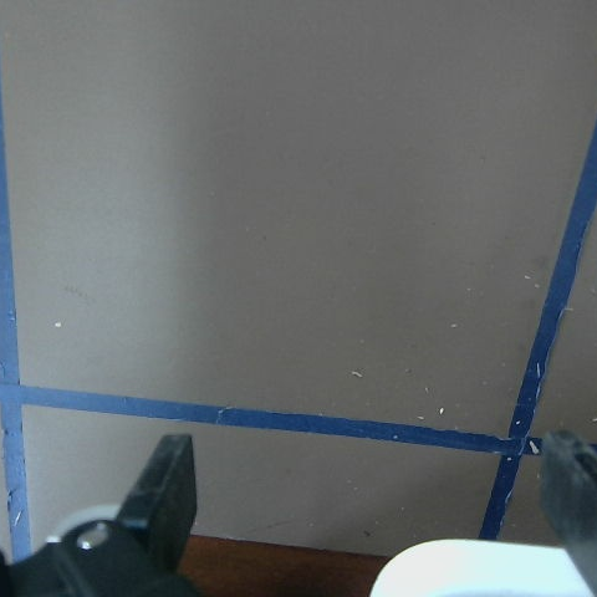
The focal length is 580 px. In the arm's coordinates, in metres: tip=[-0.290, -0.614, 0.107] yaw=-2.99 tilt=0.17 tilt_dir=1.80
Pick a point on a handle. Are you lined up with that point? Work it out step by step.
Handle: pixel (479, 573)
Spot straight below the gripper: (353, 301)
Gap right in the image ≈ 0.024 m
Gap up in the image ≈ -0.015 m
Image right, in the arm's axes = (cos(yaw), sin(yaw)) = (cos(-2.99), sin(-2.99)) = (-0.989, -0.151)
Image up, in the arm's axes = (-sin(yaw), cos(yaw)) = (0.151, -0.989)
Move = gap right × image right + gap up × image up = 0.024 × (-0.989, -0.151) + (-0.015) × (0.151, -0.989) = (-0.026, 0.011) m
Goal = tip + move = (-0.290, -0.614) + (-0.026, 0.011) = (-0.316, -0.603) m
Length of the move = √((-0.026)² + 0.011²) = 0.028 m
Lined up (within 0.02 m)? 0.028 ≥ 0.02, so no
